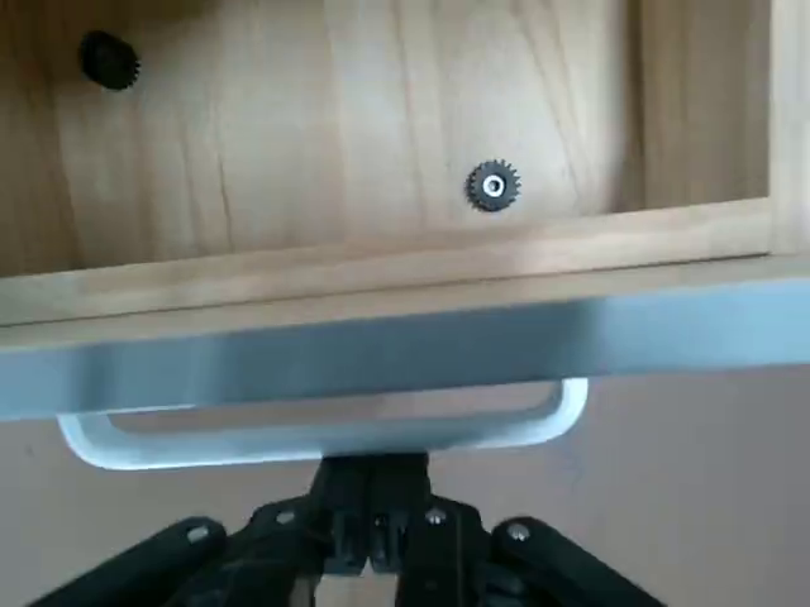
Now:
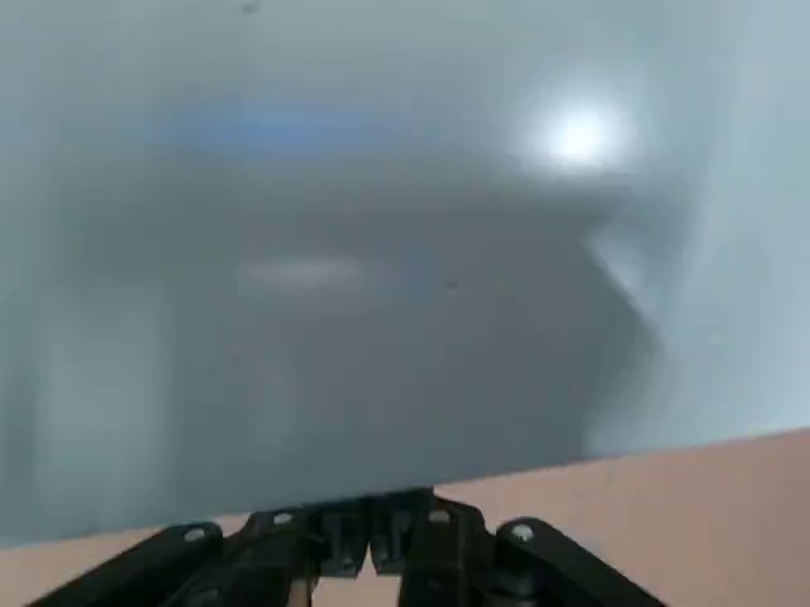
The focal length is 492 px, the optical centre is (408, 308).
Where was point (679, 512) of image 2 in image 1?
[675, 418]
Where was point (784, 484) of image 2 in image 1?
[788, 396]
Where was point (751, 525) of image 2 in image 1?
[749, 438]
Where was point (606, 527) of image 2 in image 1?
[598, 429]
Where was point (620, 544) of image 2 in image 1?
[611, 448]
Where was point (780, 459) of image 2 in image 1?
[786, 368]
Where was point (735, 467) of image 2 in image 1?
[739, 372]
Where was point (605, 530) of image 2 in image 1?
[596, 431]
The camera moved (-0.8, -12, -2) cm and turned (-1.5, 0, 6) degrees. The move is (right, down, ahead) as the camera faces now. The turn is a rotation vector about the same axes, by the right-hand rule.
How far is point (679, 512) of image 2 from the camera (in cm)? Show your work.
In image 1: (675, 418)
Lens distortion: small
With the camera's turn undone = (675, 418) rotated by (1.5, 0, -6) degrees = (683, 376)
Disparity in y = 376 - 512 = -136 px
Pixels from centre = 376 - 308 = 68 px
Depth = (focal length * move down - pixels from centre * move ahead) / disparity = (492 * (-12) - 68 * (-2)) / (-136) = (-5904 - (-136)) / (-136) = -5768 / (-136) = 42.4 cm
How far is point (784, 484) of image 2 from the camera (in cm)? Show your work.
In image 1: (788, 396)
Lens distortion: small
With the camera's turn undone = (788, 396) rotated by (1.5, 0, -6) degrees = (793, 343)
Disparity in y = 343 - 484 = -141 px
Pixels from centre = 343 - 308 = 35 px
Depth = (focal length * move down - pixels from centre * move ahead) / disparity = (492 * (-12) - 35 * (-2)) / (-141) = (-5904 - (-70)) / (-141) = -5834 / (-141) = 41.4 cm
